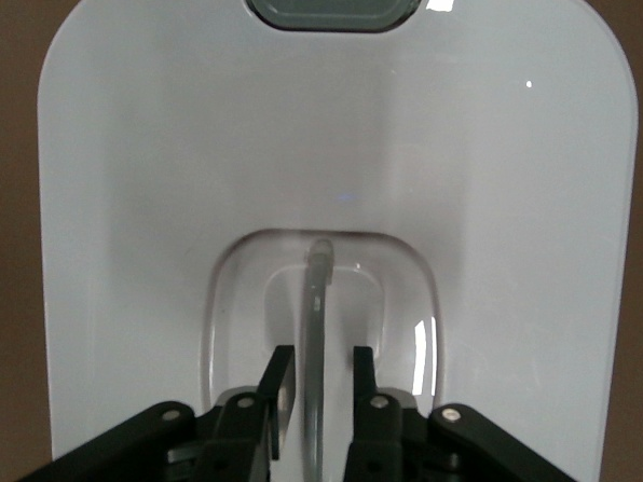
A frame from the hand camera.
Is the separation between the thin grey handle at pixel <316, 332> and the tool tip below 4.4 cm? Yes.
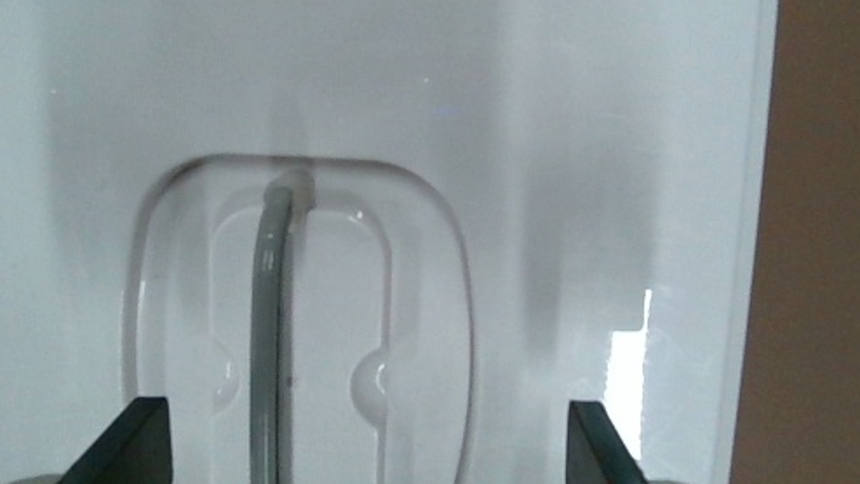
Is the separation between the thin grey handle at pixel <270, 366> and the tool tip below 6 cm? Yes.
